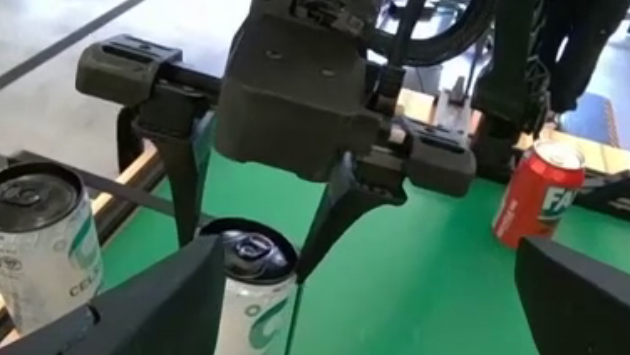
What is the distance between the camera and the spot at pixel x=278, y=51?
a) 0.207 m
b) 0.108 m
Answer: a
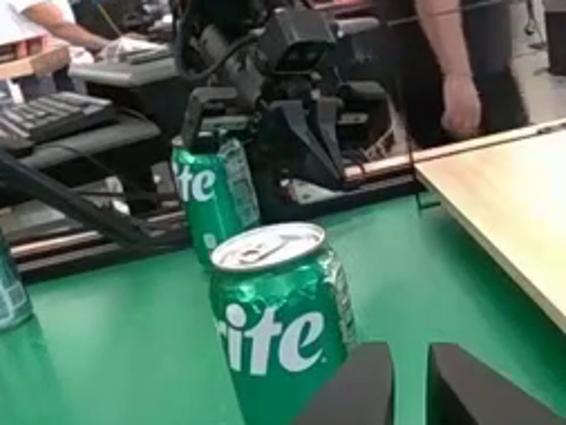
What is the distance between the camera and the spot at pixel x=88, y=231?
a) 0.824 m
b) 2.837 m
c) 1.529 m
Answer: a
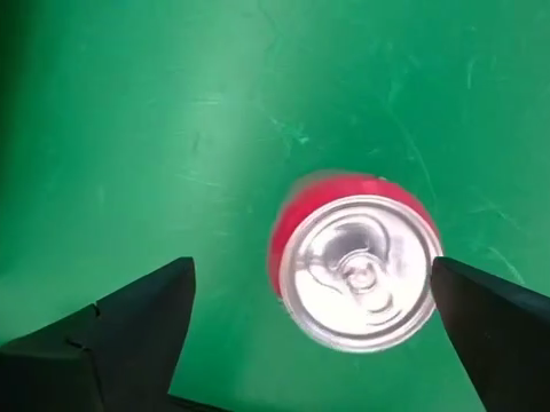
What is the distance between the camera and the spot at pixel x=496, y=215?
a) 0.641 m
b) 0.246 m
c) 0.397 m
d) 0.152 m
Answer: b
